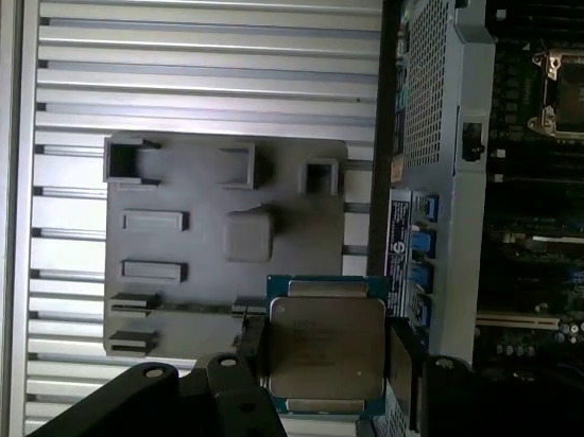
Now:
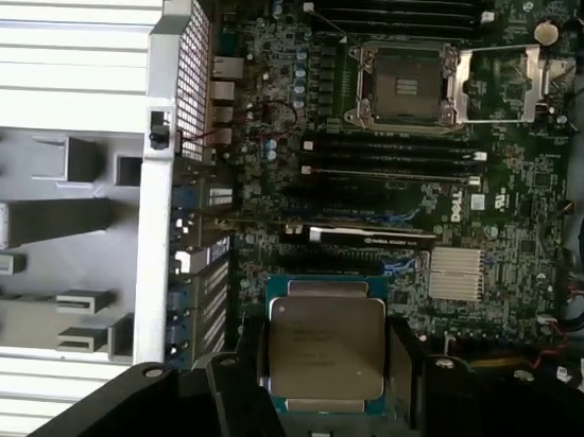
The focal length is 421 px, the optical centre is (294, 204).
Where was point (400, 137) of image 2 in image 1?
[582, 145]
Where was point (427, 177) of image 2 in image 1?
out of view
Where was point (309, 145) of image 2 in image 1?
[501, 153]
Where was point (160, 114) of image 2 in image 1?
[473, 124]
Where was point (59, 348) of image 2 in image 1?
hidden
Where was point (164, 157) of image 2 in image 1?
[476, 169]
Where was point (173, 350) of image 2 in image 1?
hidden
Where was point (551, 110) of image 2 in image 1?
out of view
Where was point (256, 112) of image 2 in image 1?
hidden
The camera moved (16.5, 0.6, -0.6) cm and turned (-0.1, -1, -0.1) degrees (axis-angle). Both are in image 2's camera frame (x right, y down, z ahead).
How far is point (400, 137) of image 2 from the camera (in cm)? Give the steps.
Match in image 1: (582, 145)
Lens distortion: small
Corrected for the turn = (582, 145) rotated by (0.1, 1, 0.1) degrees = (593, 144)
Parallax in x = 593 - 400 = 193 px
Pixels from centre = 593 - 294 = 299 px
Depth = (focal length * move right - pixels from centre * move ahead) / parallax = (421 * 16.5 - 299 * (-0.6)) / 193 = (6946.5 - (-179.4)) / 193 = 7125.9 / 193 = 36.9 cm
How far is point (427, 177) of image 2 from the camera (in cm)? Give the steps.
Match in image 1: out of view, so can't triangulate
Depth ≈ 36.1 cm
